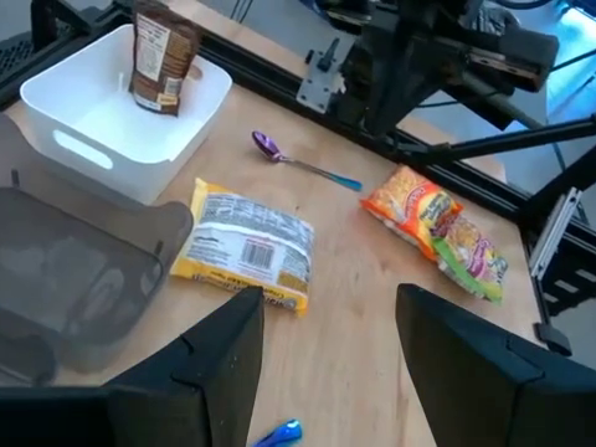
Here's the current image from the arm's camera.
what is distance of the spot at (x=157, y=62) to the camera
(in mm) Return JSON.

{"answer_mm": 453}

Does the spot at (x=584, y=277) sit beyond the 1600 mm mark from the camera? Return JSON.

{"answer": false}

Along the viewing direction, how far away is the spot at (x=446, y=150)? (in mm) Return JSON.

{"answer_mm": 635}

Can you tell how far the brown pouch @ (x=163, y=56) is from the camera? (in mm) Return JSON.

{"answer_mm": 447}

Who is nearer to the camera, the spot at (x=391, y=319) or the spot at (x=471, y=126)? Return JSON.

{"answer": "spot at (x=391, y=319)"}

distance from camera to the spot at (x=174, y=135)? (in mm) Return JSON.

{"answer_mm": 489}

